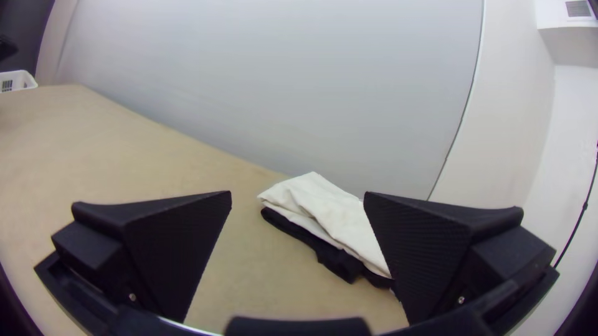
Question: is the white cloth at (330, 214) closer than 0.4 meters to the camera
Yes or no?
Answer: Yes

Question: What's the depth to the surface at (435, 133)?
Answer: Approx. 0.623 meters

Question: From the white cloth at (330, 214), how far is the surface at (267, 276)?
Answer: Approx. 0.130 meters

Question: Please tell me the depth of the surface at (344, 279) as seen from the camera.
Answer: Approx. 0.251 meters

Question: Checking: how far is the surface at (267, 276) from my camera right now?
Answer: Approx. 0.220 meters

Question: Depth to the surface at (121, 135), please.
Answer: Approx. 0.367 meters

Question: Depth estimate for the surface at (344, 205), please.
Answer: Approx. 0.338 meters

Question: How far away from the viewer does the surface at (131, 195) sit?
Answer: Approx. 0.234 meters

